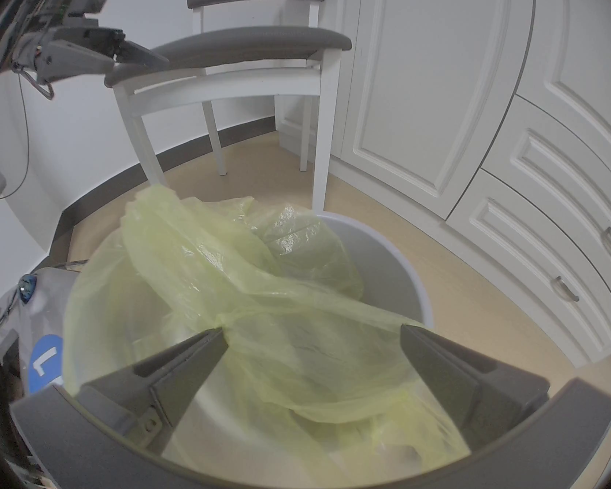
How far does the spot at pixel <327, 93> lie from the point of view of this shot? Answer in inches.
The distance between the lens and the spot at pixel <327, 93> is 9.0 in.
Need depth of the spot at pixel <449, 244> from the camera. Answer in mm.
The range from the camera to the spot at pixel <449, 244> is 481 mm.
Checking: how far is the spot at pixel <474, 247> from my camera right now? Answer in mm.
The spot at pixel <474, 247> is at a depth of 417 mm.
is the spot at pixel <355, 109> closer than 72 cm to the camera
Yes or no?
yes
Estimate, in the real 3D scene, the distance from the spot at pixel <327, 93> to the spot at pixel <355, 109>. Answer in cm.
The estimated distance from the spot at pixel <355, 109> to the spot at pixel <327, 93> is 32.4 cm.
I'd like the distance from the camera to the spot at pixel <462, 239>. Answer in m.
Looking through the camera, the spot at pixel <462, 239> is about 0.437 m away.
